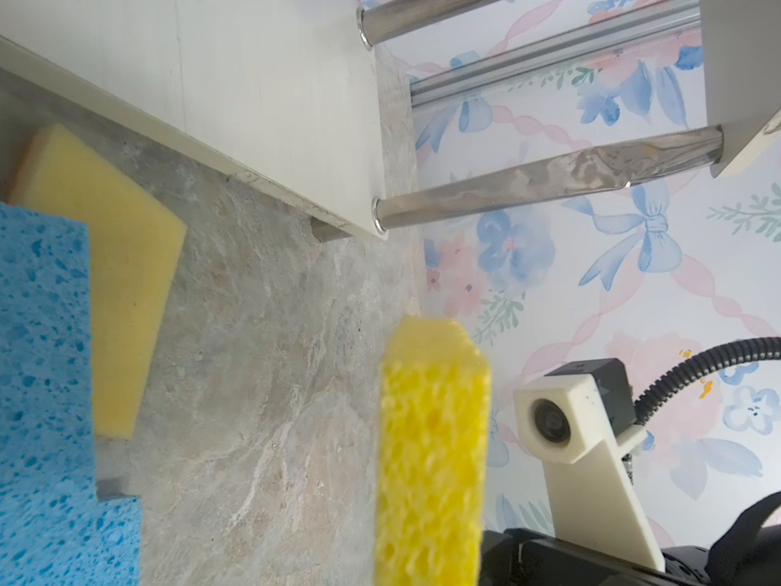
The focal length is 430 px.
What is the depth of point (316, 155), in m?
0.297
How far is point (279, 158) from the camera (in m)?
0.257
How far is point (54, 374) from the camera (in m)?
0.161
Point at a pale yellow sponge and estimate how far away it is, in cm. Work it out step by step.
Position in the image: (445, 559)
Endpoints: (377, 492), (481, 495)
Apparent size = sqrt((481 - 377)**2 + (495 - 492)**2) = 104 px
True size ~ 1.7 cm
Distance from the camera = focal length * true size / apparent size = 430 * 1.7 / 104 = 7.0 cm
